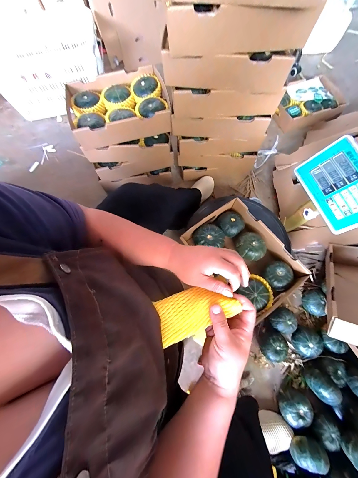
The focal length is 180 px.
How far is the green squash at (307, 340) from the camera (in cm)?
65.9
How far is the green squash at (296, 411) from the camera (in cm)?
59.6
